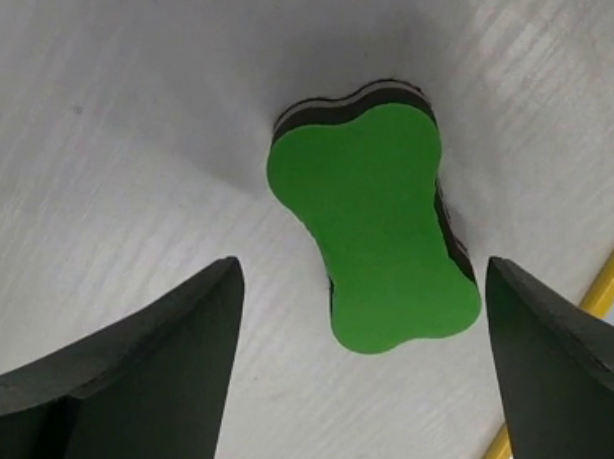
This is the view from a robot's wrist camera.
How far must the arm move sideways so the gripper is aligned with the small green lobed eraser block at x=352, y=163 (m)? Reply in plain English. 0.002 m to the left to line up with the small green lobed eraser block.
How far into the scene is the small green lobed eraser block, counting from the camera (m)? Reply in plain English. The camera is 0.144 m from the small green lobed eraser block.
